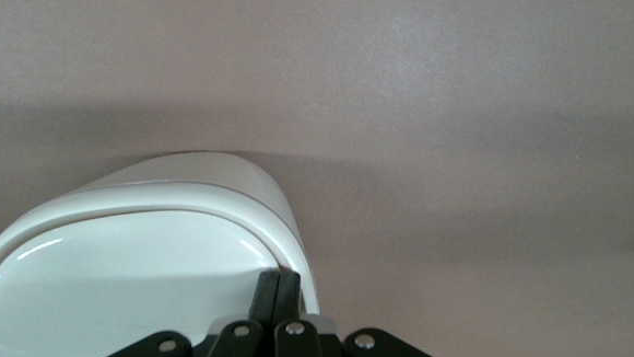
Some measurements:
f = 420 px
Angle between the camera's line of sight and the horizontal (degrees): 75
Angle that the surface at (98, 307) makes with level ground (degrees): 4
